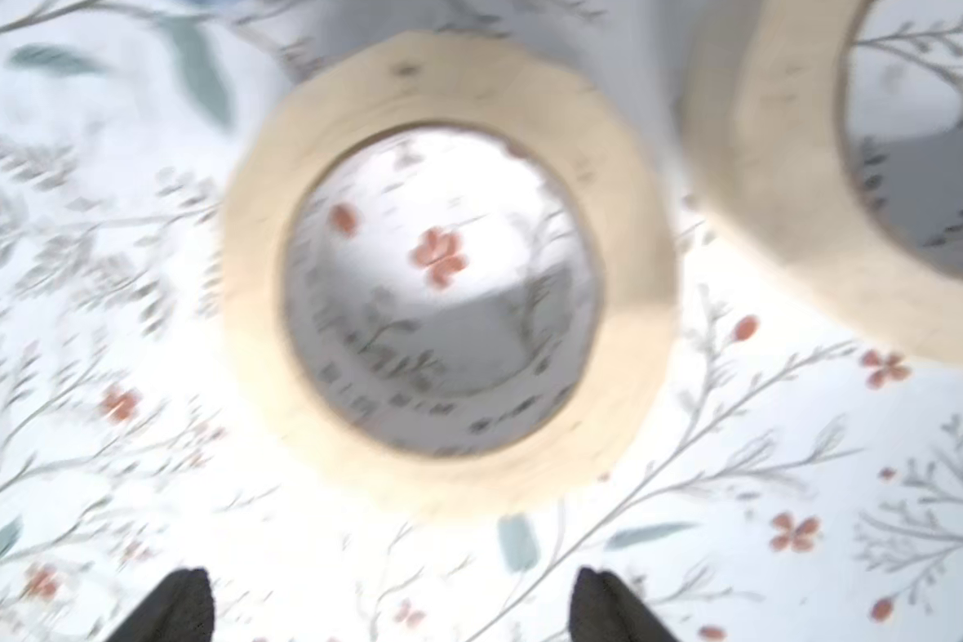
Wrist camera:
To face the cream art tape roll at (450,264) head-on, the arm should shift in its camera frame up.
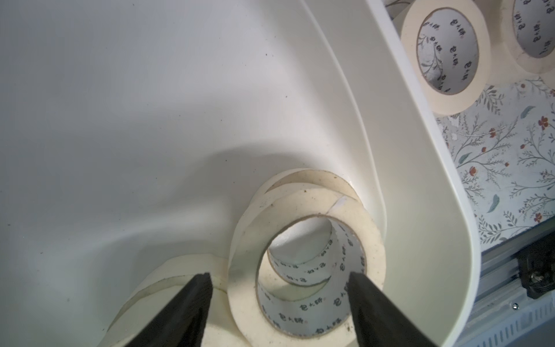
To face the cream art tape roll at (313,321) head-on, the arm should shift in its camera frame down.
